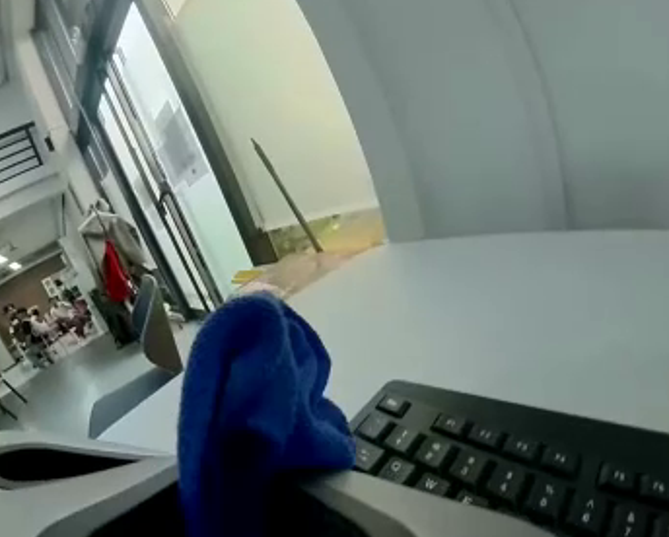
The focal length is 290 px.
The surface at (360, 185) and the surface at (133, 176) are 91.7 inches apart.
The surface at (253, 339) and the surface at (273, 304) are 0.5 inches apart.
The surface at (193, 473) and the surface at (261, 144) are 56.4 inches apart.
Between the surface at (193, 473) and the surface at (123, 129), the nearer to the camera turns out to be the surface at (193, 473).
